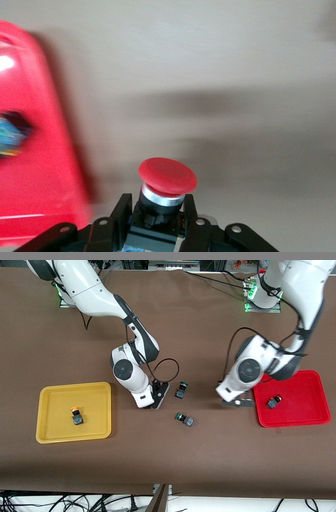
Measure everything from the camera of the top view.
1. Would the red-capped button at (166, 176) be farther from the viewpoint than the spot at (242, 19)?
no
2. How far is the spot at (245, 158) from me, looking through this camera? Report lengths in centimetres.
24.2
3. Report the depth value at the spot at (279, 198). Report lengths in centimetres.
25.1
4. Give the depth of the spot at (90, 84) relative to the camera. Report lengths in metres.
0.234
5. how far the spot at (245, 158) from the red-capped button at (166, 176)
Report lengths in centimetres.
14.4
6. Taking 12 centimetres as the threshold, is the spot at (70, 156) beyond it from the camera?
yes
